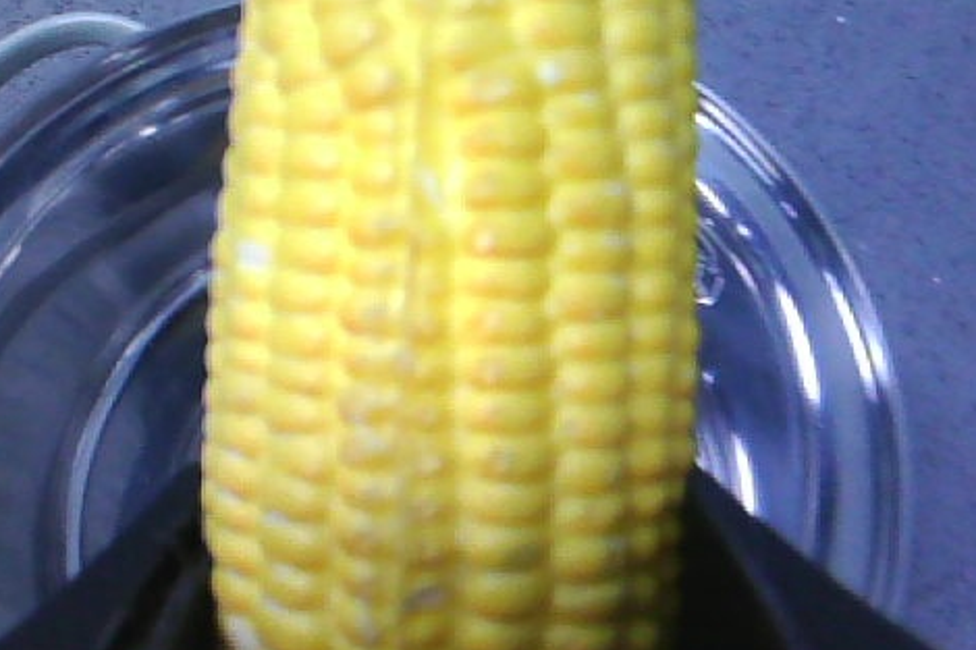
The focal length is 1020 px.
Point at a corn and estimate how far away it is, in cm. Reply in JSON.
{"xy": [447, 455], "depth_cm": 8.0}
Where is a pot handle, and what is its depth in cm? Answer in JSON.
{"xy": [55, 34], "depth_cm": 30.3}
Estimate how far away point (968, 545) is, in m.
0.337
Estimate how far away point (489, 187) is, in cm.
8.0
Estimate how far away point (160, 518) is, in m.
0.091
